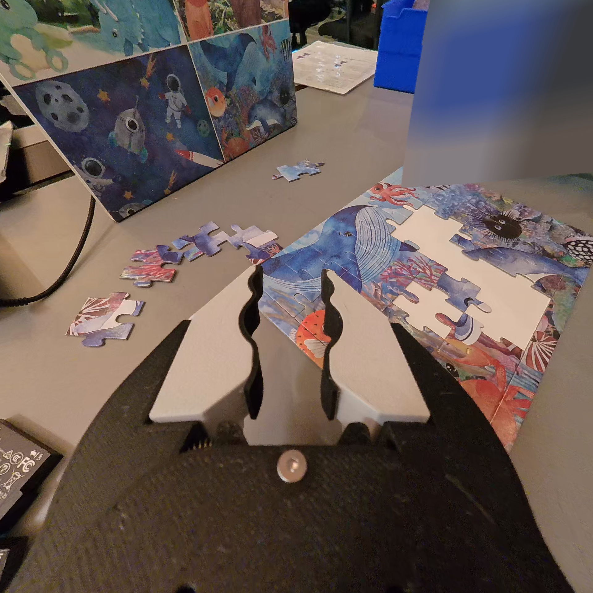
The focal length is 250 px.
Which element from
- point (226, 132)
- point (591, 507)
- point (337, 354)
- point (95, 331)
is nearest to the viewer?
point (337, 354)

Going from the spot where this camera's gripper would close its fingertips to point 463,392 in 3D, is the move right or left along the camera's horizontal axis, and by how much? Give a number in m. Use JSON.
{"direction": "right", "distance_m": 0.047}

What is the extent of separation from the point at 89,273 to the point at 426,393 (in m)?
0.27

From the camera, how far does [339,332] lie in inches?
3.81

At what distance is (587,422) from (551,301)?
0.10 meters

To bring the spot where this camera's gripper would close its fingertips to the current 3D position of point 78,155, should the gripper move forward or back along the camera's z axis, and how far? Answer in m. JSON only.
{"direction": "forward", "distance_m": 0.059}

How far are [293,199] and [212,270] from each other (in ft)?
0.42

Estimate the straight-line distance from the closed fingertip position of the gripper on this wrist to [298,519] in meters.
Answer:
0.12

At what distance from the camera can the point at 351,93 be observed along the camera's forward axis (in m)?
0.46

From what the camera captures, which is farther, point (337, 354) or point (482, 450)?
point (337, 354)

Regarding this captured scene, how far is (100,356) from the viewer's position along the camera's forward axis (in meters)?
0.18

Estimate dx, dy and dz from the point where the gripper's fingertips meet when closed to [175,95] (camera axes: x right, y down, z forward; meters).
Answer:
(-0.121, -0.186, 0.095)

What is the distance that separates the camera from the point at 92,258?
23.0cm

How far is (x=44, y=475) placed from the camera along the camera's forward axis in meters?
0.14

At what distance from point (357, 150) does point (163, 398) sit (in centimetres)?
38.4

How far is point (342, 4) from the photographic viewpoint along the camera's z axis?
211.0 cm

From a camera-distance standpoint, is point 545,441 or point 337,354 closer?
point 337,354

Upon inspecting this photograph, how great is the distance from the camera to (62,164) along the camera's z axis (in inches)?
12.47

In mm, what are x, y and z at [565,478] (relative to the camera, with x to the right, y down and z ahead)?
(155, 105, 143)

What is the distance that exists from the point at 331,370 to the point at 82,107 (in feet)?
0.93

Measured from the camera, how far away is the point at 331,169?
319mm

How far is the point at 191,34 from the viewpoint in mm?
237

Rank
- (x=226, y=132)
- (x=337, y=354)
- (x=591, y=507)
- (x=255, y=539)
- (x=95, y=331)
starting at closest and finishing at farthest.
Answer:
1. (x=255, y=539)
2. (x=337, y=354)
3. (x=591, y=507)
4. (x=95, y=331)
5. (x=226, y=132)

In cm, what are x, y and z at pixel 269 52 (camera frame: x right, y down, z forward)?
(-3.3, -29.8, 30.3)

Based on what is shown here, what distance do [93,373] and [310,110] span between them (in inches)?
18.62

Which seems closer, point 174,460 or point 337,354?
point 174,460

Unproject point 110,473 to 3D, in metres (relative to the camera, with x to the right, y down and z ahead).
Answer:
(-0.039, 0.037, 0.052)
